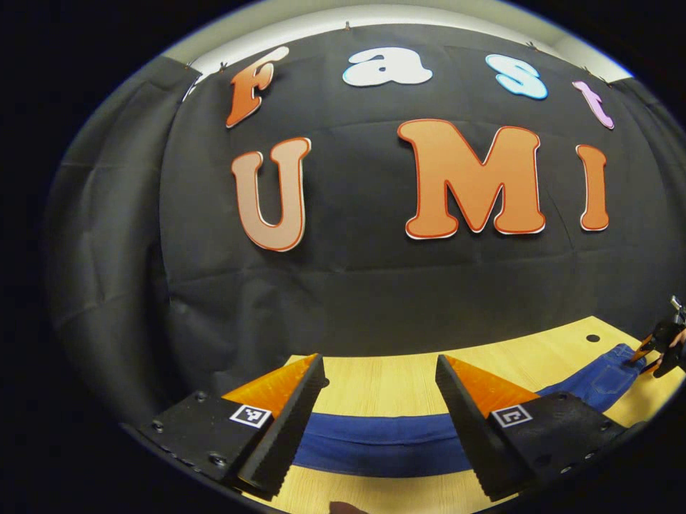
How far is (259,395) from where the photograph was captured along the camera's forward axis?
0.297ft

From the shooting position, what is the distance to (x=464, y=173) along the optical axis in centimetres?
44.9

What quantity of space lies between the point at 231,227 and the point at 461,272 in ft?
2.221

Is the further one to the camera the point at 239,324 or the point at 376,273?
the point at 239,324

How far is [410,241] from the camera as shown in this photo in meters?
0.523

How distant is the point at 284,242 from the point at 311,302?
204 mm

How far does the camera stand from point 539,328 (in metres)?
0.539

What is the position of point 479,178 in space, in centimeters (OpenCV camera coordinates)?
(31.5, -22.0, 44.4)

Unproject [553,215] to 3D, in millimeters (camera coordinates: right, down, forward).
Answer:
(584, -141, 432)

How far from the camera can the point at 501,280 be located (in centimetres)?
50.8

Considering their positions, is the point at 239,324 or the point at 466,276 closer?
the point at 466,276

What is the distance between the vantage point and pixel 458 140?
0.432m

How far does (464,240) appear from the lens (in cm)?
49.7

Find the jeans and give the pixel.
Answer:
[381,442]

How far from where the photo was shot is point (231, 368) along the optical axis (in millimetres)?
717

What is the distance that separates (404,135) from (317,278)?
1.535 feet

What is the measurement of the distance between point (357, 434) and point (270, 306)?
1.609 ft

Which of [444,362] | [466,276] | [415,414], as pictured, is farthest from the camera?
[466,276]
